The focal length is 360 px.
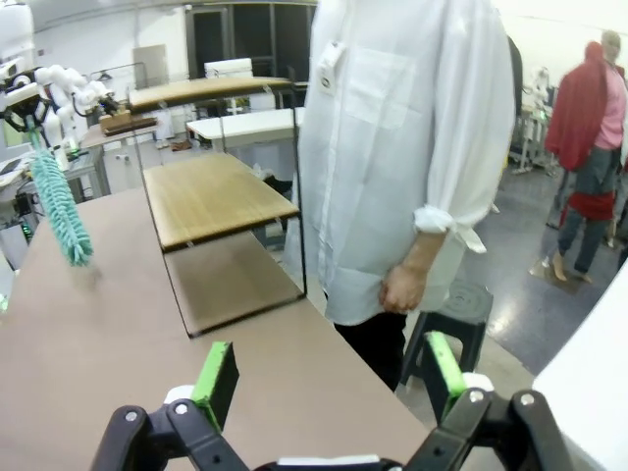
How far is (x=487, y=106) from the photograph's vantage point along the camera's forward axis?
19.98 inches

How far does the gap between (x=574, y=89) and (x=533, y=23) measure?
409.7cm

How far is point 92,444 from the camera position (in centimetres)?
33.0

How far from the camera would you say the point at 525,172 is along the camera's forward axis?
12.115 feet

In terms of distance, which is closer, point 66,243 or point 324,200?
point 66,243

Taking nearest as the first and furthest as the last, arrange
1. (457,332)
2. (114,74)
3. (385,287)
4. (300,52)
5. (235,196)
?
(235,196) → (385,287) → (457,332) → (114,74) → (300,52)

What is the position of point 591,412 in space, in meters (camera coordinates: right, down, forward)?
(0.383, 0.231, 0.336)

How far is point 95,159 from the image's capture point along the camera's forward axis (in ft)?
7.006

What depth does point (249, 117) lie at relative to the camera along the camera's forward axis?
7.377 ft

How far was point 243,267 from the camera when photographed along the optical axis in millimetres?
679

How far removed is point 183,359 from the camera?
0.469 metres

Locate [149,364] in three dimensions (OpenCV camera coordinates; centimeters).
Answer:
(-23.9, 17.5, 45.8)

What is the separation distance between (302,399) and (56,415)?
0.352m

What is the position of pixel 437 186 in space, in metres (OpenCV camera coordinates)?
(0.217, -0.101, 0.589)

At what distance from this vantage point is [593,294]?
1.673m

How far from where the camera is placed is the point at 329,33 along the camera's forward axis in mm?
633

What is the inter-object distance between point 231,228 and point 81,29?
630.0 cm

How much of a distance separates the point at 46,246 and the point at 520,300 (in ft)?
7.033

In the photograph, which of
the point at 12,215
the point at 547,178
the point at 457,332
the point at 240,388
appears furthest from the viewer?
the point at 547,178

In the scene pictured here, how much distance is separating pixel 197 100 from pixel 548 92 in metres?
4.594

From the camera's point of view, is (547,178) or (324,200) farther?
(547,178)

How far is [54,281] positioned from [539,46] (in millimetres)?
6132

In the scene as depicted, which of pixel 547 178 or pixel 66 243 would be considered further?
pixel 547 178
